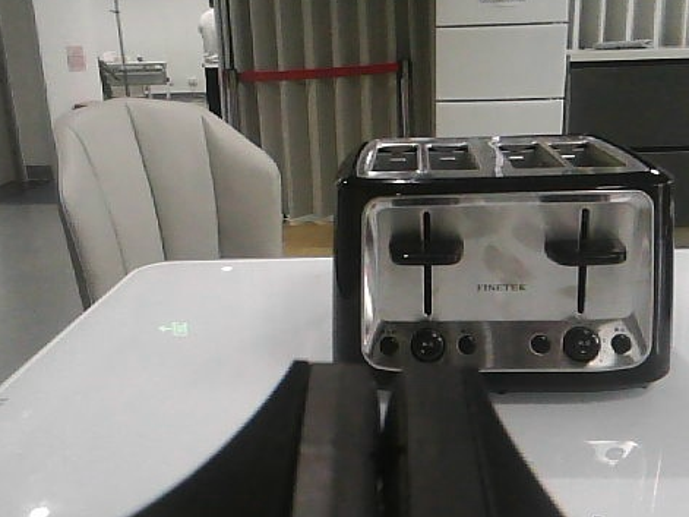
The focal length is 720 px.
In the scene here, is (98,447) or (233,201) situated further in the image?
(233,201)

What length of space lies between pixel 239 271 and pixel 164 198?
75.8 cm

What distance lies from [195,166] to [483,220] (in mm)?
1229

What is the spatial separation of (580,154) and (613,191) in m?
0.142

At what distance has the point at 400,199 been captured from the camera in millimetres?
524

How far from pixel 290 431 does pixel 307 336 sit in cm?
61.0

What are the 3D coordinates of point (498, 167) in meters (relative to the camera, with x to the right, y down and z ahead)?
(0.122, -0.072, 0.565)

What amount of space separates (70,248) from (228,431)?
3.095 feet

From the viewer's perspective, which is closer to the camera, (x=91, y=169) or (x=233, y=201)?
(x=91, y=169)

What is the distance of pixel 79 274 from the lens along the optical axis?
1380 mm

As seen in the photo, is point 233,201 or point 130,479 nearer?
point 130,479

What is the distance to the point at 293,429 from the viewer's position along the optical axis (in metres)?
0.096

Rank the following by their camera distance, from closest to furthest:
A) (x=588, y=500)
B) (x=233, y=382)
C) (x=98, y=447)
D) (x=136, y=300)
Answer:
(x=588, y=500) → (x=98, y=447) → (x=233, y=382) → (x=136, y=300)

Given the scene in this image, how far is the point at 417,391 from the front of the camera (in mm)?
108

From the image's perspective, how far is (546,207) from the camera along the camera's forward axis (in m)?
0.517

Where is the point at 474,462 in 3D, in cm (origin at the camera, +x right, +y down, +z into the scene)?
(1.6, 2.5, 8.9)

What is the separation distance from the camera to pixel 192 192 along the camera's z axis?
5.398 ft

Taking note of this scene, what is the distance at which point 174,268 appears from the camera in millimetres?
937

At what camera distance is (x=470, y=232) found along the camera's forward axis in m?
0.527

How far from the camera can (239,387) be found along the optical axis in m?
0.606

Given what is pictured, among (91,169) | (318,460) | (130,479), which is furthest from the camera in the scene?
(91,169)

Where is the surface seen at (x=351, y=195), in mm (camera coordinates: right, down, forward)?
(6, -47, 533)

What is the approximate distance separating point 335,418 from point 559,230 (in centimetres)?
45.2
